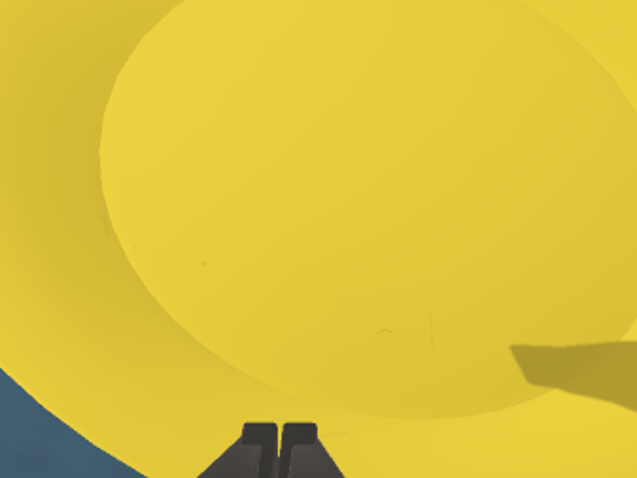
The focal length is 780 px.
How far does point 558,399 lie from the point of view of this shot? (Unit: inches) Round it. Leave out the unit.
7
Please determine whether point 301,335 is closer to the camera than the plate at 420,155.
Nope
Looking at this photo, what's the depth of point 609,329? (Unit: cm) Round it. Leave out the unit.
15
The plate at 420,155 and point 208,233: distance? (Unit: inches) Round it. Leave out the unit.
2
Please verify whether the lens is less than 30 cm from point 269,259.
Yep
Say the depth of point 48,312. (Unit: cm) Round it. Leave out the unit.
18
